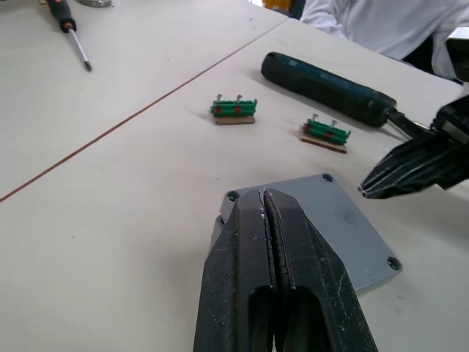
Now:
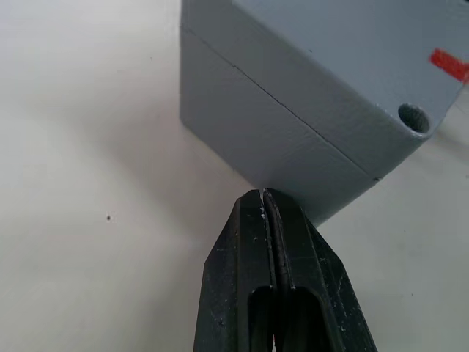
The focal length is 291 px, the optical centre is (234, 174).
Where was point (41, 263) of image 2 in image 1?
out of view
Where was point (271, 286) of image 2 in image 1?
on the gripper
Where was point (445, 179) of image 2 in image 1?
[387, 311]
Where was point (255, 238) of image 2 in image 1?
on the gripper
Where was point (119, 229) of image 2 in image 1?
out of view
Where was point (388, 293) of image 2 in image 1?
out of view
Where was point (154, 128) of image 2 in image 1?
[185, 287]
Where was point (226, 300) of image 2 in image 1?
on the gripper
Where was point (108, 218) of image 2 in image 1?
out of view
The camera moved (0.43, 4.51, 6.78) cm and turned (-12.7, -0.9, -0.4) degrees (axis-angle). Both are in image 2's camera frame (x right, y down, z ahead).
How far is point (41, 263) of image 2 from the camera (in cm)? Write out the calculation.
Match in image 1: out of view, so can't triangulate
Depth: about 8.3 cm
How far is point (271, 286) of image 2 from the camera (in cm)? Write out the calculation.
Match in image 1: it moves with the camera, so can't triangulate
Depth: about 5.8 cm
